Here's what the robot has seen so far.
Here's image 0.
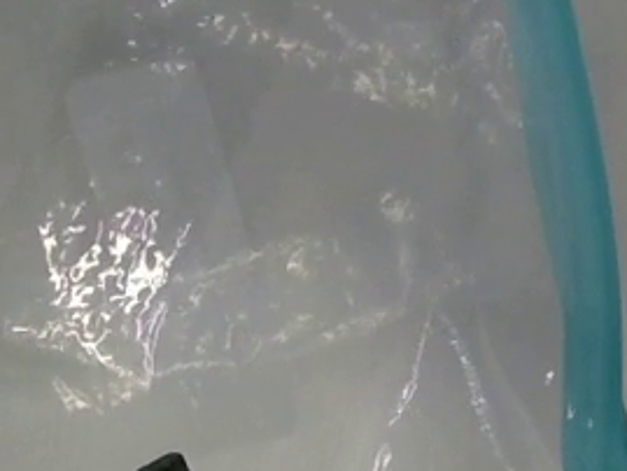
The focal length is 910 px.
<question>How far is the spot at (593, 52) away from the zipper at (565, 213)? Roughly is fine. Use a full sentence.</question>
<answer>distance from the spot at (593, 52) to the zipper at (565, 213) is roughly 6 cm</answer>
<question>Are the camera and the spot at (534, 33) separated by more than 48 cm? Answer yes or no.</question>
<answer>no</answer>
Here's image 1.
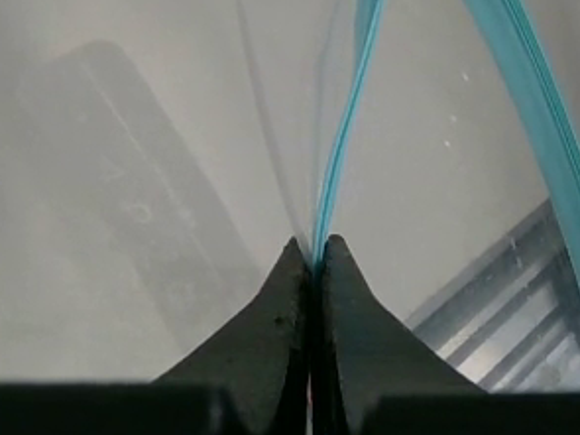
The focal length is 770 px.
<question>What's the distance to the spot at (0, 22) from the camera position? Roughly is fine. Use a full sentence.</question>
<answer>The spot at (0, 22) is at a depth of 30 cm.</answer>
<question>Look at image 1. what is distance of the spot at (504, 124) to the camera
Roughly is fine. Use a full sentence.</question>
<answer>From where the picture was taken, the spot at (504, 124) is about 46 cm away.</answer>
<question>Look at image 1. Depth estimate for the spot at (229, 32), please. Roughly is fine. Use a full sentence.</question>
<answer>The spot at (229, 32) has a depth from the camera of 36 cm.</answer>
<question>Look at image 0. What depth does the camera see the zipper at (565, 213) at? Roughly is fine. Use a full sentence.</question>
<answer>The range from the camera to the zipper at (565, 213) is 34 cm.</answer>
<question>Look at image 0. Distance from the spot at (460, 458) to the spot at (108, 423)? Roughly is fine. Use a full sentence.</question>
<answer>The real-world distance between the spot at (108, 423) and the spot at (460, 458) is approximately 13 cm.</answer>
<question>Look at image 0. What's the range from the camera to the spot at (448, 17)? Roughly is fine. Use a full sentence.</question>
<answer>The estimated depth of the spot at (448, 17) from the camera is 32 cm.</answer>
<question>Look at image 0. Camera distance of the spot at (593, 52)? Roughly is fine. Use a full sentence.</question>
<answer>The spot at (593, 52) lies at roughly 33 cm from the camera.</answer>
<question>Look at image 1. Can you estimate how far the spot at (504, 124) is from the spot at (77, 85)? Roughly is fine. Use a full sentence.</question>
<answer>Between the spot at (77, 85) and the spot at (504, 124), the distance is 26 cm.</answer>
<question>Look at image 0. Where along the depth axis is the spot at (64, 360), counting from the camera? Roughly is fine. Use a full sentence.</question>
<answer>The camera sees the spot at (64, 360) at a depth of 32 cm.</answer>
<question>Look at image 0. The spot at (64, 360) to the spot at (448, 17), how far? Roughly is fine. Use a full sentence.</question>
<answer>From the spot at (64, 360) to the spot at (448, 17) it is 17 cm.</answer>
